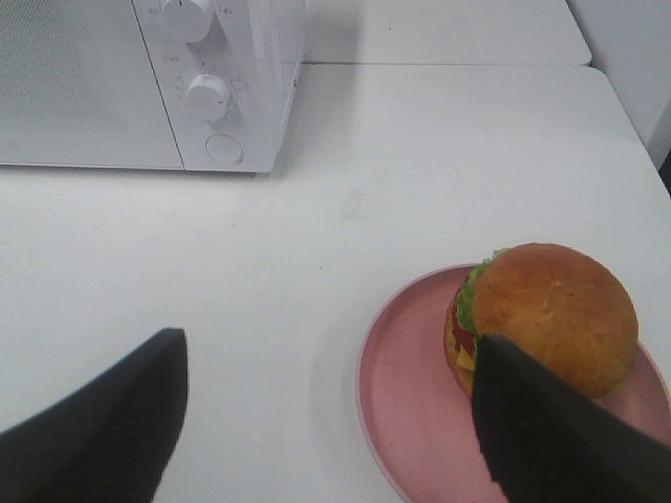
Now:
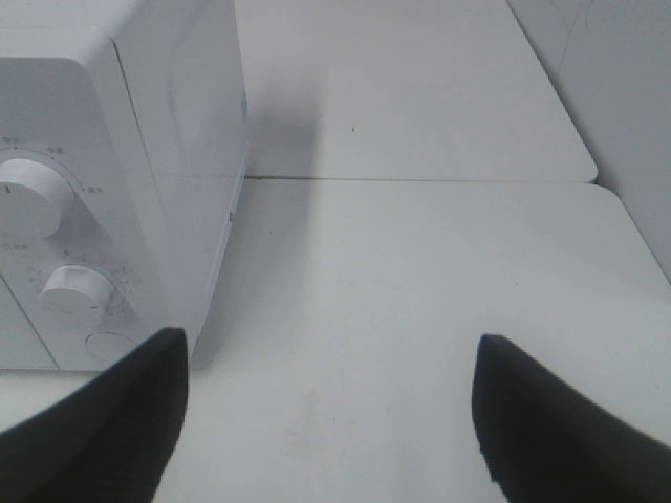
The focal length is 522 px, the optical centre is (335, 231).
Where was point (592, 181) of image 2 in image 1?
[587, 64]
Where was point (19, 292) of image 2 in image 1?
[167, 98]
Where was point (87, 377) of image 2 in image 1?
[201, 179]
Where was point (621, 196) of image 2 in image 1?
[608, 75]
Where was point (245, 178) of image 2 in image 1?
[303, 63]
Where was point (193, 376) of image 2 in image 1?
[274, 180]
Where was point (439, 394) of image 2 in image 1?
[449, 192]
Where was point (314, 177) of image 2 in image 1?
[357, 63]
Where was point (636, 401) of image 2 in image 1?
[594, 198]
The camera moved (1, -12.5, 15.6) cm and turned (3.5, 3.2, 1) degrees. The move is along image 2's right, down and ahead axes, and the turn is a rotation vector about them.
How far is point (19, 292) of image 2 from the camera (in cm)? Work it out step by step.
Match in image 1: (167, 98)
Lens distortion: small
Corrected for the turn = (167, 98) rotated by (-3.5, -3.2, -1) degrees = (135, 132)
Shift in y = 132 - 292 = -160 px
Pixels from centre = 132 - 231 = -99 px
Depth = (focal length * move down - pixels from centre * move ahead) / shift = (522 * (-12.5) - (-99) * 15.6) / (-160) = (-6525 - (-1544.4)) / (-160) = -4980.6 / (-160) = 31.1 cm
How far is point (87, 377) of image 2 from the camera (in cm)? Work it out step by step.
Match in image 1: (201, 179)
Lens distortion: small
Corrected for the turn = (201, 179) rotated by (-3.5, -3.2, -1) degrees = (169, 213)
Shift in y = 213 - 377 = -164 px
Pixels from centre = 213 - 231 = -18 px
Depth = (focal length * move down - pixels from centre * move ahead) / shift = (522 * (-12.5) - (-18) * 15.6) / (-164) = (-6525 - (-280.8)) / (-164) = -6244.2 / (-164) = 38.1 cm
